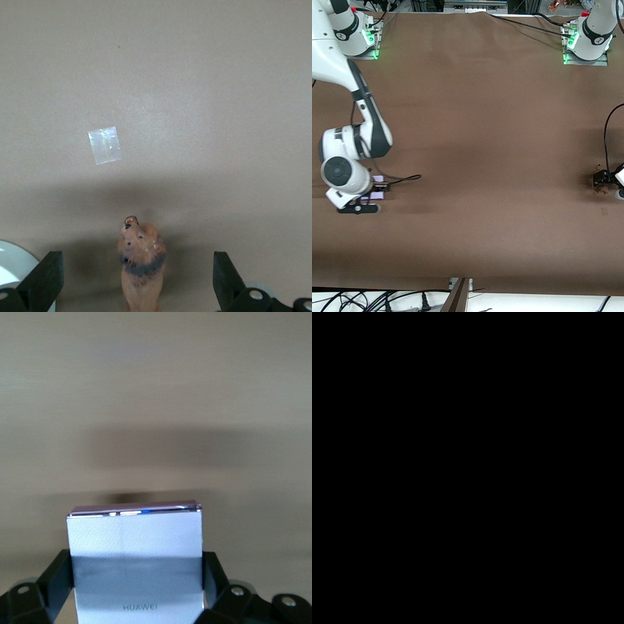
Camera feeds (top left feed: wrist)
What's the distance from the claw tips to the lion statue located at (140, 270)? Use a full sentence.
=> The lion statue located at (140, 270) sits 8 millimetres from the gripper's fingertips.
